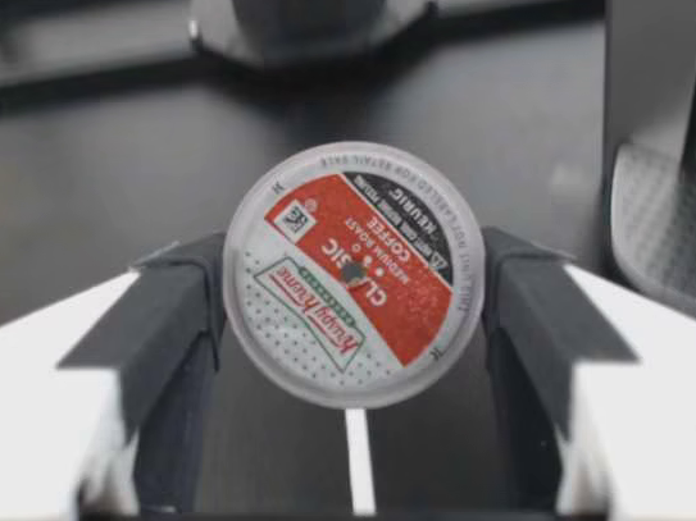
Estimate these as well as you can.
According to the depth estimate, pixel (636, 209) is 43.9 centimeters from the camera.
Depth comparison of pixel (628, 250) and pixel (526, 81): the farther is pixel (526, 81).
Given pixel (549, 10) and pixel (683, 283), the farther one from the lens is pixel (549, 10).
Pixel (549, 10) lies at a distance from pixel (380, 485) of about 43.8 centimeters.
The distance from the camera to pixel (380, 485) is 37.2 centimeters.
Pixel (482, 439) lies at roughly 38.4 centimeters from the camera.
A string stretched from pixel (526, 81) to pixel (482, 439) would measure 31.2 centimeters.
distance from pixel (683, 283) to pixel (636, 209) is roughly 5.9 centimeters
